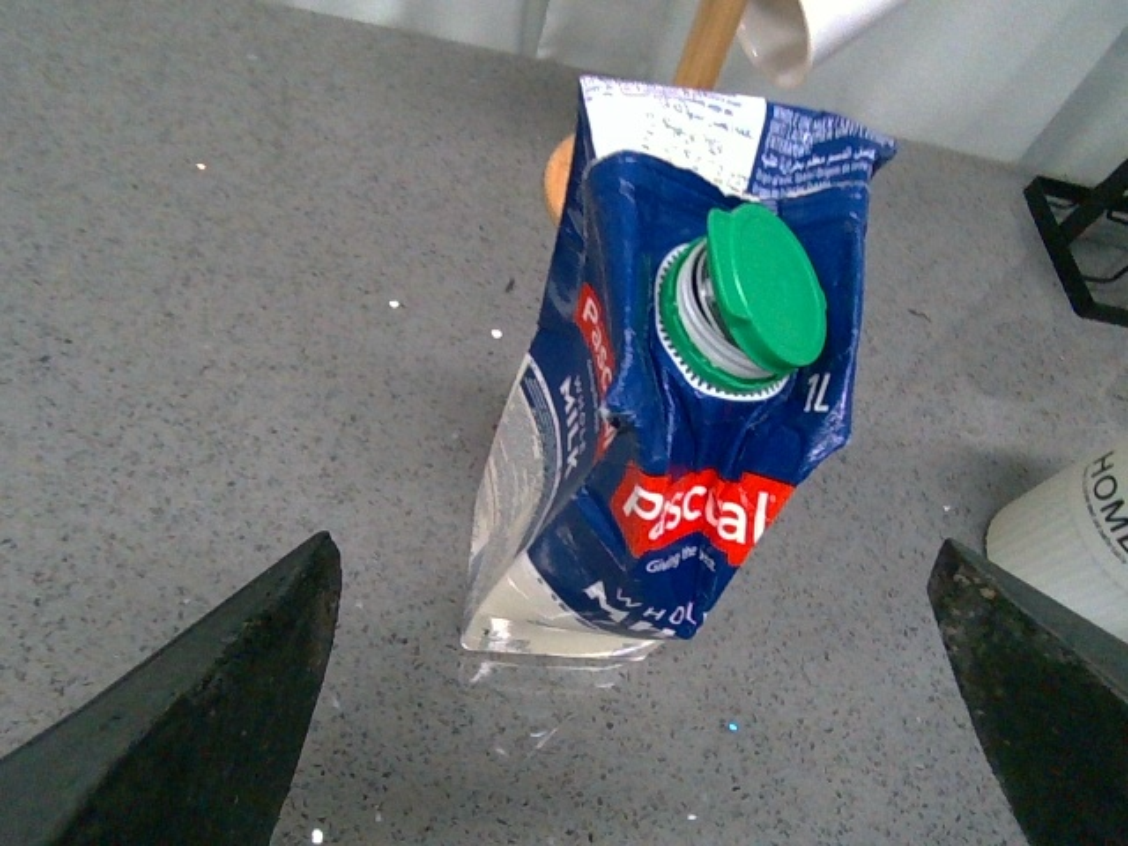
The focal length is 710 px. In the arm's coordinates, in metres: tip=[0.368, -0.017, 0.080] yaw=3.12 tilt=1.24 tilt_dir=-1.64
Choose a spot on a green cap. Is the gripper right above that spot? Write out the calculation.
Green cap: pixel (769, 295)
Where the gripper would land: (504, 834)
Gap right in the image ≈ 0.021 m
Gap up in the image ≈ 0.043 m
Image right, in the arm's axes = (cos(yaw), sin(yaw)) = (cos(3.12), sin(3.12)) = (-1.000, 0.022)
Image up, in the arm's axes = (-sin(yaw), cos(yaw)) = (-0.022, -1.000)
Move = gap right × image right + gap up × image up = 0.021 × (-1.000, 0.022) + 0.043 × (-0.022, -1.000) = (-0.022, -0.043) m
Goal = tip + move = (0.368, -0.017) + (-0.022, -0.043) = (0.346, -0.060) m
Distance to move = √((-0.022)² + (-0.043)²) = 0.048 m
Lined up (within 0.02 m)? 0.048 ≥ 0.02, so no
